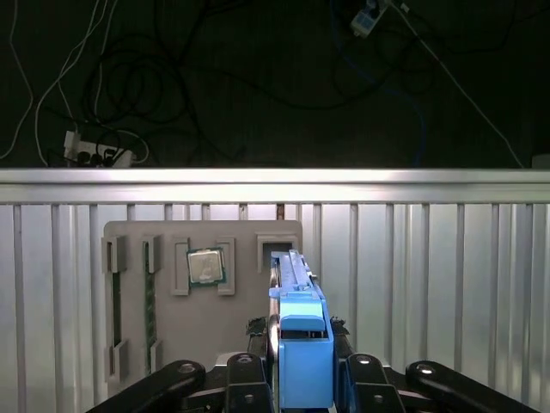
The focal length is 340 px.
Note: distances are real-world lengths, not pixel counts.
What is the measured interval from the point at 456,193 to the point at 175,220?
12.02 inches

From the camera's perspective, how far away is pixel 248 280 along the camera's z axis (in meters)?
0.358

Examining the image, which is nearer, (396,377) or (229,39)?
(396,377)

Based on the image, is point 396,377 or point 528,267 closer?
point 396,377

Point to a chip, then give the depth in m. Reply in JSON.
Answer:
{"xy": [205, 266], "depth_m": 0.344}

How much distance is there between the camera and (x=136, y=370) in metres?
0.354

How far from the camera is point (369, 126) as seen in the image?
1.205 metres

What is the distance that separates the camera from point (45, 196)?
0.356 metres

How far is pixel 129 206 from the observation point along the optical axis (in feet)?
1.181

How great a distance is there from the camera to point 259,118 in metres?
1.189

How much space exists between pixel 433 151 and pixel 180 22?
100.0 centimetres

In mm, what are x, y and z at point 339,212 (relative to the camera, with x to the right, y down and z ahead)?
(69, 3, 368)

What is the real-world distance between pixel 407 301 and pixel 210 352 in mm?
221

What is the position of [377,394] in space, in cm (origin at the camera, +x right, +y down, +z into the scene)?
(2.8, 4.9, 9.1)

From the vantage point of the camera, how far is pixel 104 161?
114.0 centimetres

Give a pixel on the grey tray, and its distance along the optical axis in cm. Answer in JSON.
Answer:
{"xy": [216, 327], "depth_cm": 35.9}

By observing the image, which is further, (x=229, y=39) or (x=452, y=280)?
(x=229, y=39)

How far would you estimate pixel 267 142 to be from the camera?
119.3cm

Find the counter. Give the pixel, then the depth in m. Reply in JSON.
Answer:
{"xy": [429, 285], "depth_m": 0.374}

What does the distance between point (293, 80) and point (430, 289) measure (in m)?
0.983
